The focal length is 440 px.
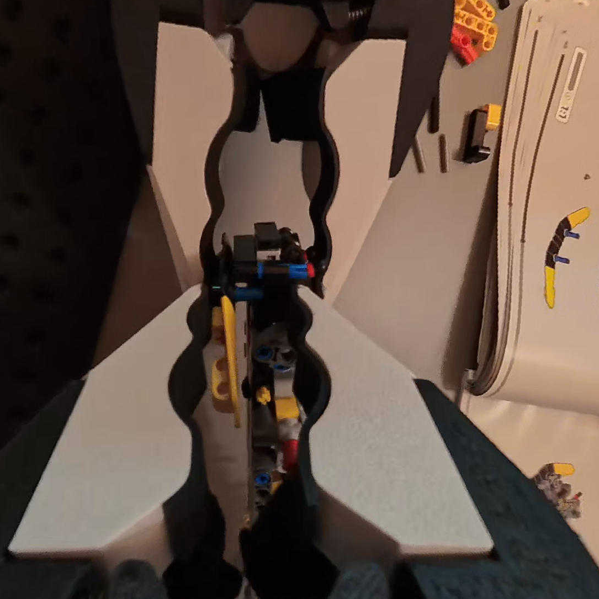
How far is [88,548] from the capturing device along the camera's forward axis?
5.7 cm

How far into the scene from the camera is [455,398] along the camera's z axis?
12.33 inches

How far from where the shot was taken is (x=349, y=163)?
15.5cm

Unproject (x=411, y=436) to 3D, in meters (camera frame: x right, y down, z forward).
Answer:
(0.020, 0.026, 0.081)

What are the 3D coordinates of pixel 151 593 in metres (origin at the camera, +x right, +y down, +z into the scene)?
(-0.019, 0.038, 0.052)

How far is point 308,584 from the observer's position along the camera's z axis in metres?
0.12

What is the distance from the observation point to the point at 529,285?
298mm

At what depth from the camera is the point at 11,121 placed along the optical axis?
0.698 feet

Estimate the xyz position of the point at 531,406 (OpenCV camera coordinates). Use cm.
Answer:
(16.0, 7.7, 32.4)

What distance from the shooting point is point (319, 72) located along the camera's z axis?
152 mm

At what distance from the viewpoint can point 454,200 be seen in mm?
305

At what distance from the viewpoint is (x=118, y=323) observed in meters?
0.25

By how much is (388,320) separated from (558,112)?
0.573 ft
